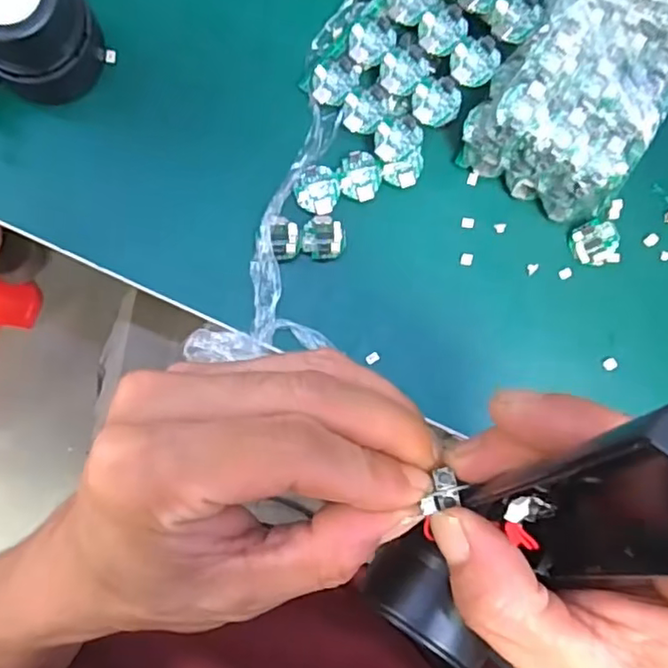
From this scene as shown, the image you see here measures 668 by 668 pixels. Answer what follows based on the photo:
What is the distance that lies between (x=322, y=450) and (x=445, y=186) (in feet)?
0.728

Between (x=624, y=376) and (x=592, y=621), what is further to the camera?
(x=624, y=376)

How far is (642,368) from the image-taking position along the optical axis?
0.338 meters

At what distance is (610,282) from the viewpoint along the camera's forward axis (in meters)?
0.340

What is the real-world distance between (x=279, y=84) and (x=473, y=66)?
0.349 ft

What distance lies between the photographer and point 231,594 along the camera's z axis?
0.556 ft

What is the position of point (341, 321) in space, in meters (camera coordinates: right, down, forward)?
(0.004, -0.005, 0.332)

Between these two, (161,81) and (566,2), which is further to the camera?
(161,81)

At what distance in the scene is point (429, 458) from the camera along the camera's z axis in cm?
18.0

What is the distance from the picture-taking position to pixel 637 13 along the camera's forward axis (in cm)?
30.6

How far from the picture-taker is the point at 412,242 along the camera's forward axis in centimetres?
33.6

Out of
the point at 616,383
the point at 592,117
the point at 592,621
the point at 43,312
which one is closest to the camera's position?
the point at 592,621

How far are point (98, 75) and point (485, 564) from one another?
0.315 metres

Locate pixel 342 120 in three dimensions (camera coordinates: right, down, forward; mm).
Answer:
(4, -111, 328)

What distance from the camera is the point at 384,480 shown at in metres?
0.165

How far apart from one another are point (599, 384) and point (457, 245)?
0.361ft

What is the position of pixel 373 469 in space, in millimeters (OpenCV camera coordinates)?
(11, 39, 167)

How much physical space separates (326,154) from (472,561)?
0.235 meters

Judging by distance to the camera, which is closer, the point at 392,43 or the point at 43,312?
the point at 392,43

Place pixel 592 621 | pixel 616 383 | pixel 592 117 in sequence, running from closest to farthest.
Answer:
pixel 592 621 → pixel 592 117 → pixel 616 383

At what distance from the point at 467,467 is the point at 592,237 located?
0.691 feet

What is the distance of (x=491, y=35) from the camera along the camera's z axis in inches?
12.55

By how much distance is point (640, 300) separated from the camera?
0.341 meters
